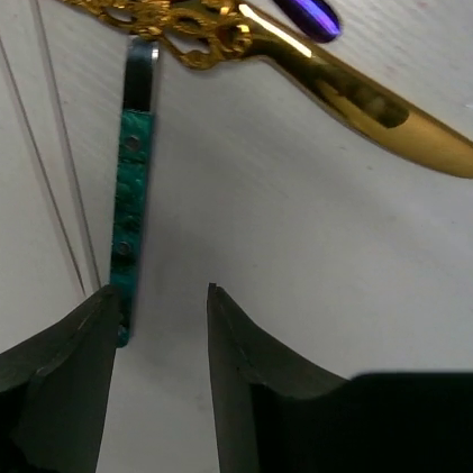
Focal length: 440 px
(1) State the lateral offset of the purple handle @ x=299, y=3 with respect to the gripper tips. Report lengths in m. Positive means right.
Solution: 0.045
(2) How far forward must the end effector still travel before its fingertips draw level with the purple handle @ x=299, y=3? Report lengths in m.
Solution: 0.074
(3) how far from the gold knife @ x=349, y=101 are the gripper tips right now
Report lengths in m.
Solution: 0.096
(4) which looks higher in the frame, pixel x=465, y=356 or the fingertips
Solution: the fingertips
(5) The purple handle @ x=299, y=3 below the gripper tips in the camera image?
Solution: no
